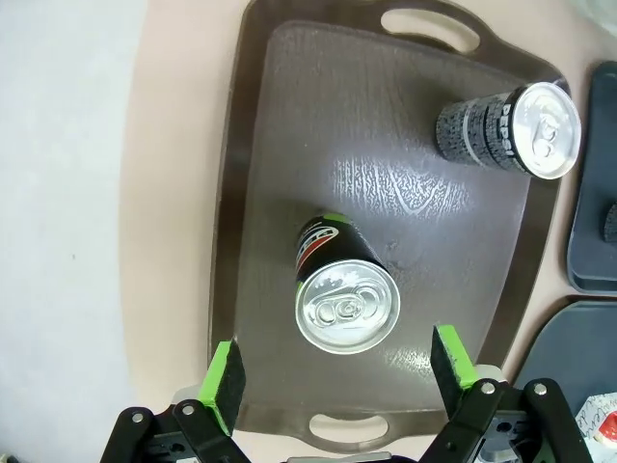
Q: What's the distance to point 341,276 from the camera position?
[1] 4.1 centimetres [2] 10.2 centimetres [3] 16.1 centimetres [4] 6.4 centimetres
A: [3]
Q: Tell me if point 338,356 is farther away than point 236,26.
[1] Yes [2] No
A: [1]
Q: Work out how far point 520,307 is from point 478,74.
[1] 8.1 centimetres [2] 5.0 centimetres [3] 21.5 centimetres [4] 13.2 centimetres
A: [3]
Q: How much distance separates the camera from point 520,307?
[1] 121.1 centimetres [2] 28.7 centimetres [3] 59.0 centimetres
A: [2]
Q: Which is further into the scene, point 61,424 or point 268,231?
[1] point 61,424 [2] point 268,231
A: [1]
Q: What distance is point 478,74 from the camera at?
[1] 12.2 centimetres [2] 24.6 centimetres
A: [2]
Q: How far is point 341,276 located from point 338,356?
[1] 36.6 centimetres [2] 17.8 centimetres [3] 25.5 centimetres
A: [2]
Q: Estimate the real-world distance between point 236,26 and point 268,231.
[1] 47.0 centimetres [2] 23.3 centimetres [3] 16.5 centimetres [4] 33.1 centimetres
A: [3]
